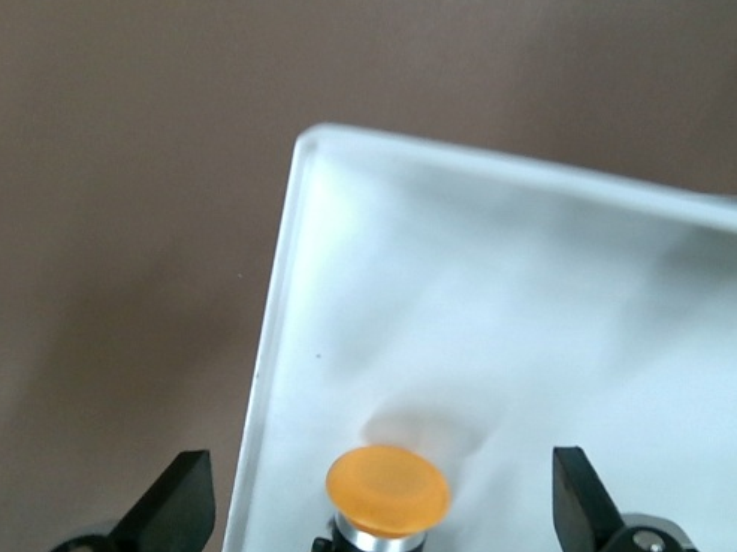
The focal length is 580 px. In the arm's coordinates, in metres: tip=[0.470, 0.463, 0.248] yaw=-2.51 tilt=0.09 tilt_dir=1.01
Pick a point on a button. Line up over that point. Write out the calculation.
Button: at (389, 492)
Spot straight below the gripper: (394, 411)
Error right in the picture ≈ 0.001 m
Error up in the picture ≈ -0.014 m
Picture right, in the arm's axes = (cos(yaw), sin(yaw)) = (cos(-2.51), sin(-2.51)) = (-0.807, -0.590)
Picture up, in the arm's axes = (-sin(yaw), cos(yaw)) = (0.590, -0.807)
Move = error right × picture right + error up × picture up = 0.001 × (-0.807, -0.590) + (-0.014) × (0.590, -0.807) = (-0.009, 0.011) m
New position = tip + move = (0.470, 0.463) + (-0.009, 0.011) = (0.461, 0.474) m
Length of the move = √((-0.009)² + 0.011²) = 0.014 m
Lined up to begin with (within 0.02 m)? 0.014 < 0.02, so yes
